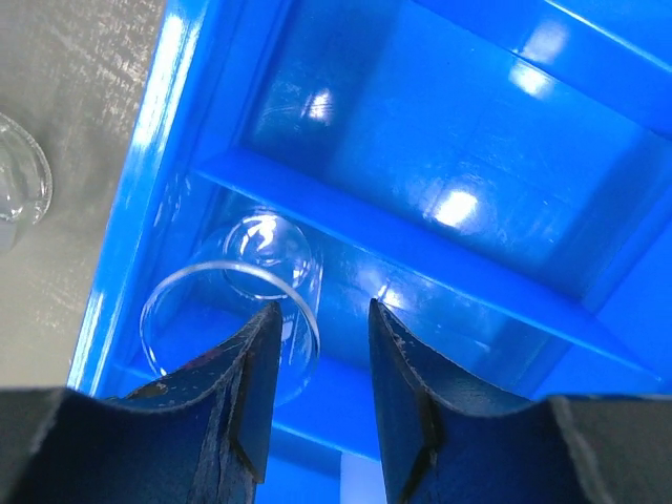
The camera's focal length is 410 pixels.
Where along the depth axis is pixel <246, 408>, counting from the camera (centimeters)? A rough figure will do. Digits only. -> 8
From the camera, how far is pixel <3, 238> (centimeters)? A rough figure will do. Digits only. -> 20
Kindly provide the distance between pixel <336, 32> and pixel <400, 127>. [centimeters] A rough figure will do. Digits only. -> 5
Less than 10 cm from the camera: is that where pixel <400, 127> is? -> no
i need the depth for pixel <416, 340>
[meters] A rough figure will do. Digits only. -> 0.11
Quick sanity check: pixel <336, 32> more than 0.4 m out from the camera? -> no
